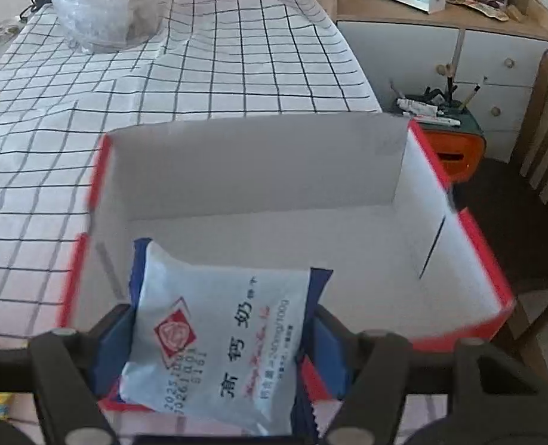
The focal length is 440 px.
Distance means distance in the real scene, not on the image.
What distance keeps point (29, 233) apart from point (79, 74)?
0.373 metres

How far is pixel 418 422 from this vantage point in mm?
300

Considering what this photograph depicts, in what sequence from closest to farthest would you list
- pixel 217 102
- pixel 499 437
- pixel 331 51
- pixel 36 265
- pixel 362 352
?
pixel 499 437
pixel 362 352
pixel 36 265
pixel 217 102
pixel 331 51

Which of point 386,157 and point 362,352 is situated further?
point 386,157

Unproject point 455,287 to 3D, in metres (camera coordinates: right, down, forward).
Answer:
(0.142, 0.050, 0.324)

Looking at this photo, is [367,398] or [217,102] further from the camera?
[217,102]

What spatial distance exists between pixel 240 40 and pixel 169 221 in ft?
1.509

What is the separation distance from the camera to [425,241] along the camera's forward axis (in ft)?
1.245

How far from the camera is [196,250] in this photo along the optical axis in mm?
418

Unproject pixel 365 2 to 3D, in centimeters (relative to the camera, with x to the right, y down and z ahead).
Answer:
(21.0, -47.7, 87.5)

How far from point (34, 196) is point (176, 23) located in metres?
0.511

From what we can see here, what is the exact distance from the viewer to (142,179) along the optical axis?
1.330 feet

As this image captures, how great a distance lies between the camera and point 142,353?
13.0 centimetres

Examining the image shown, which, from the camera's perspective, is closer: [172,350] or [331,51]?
[172,350]

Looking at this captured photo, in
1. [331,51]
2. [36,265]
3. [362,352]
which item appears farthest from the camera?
[331,51]

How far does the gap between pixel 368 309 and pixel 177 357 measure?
272mm

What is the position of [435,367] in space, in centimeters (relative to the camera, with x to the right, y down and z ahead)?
(3.4, 3.0, 8.5)

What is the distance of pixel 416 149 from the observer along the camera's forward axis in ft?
1.248

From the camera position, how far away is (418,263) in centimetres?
39.7

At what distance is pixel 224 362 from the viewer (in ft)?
0.427

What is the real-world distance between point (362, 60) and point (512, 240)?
19.69 inches

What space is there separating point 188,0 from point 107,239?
0.726m

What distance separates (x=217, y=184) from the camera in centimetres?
42.3
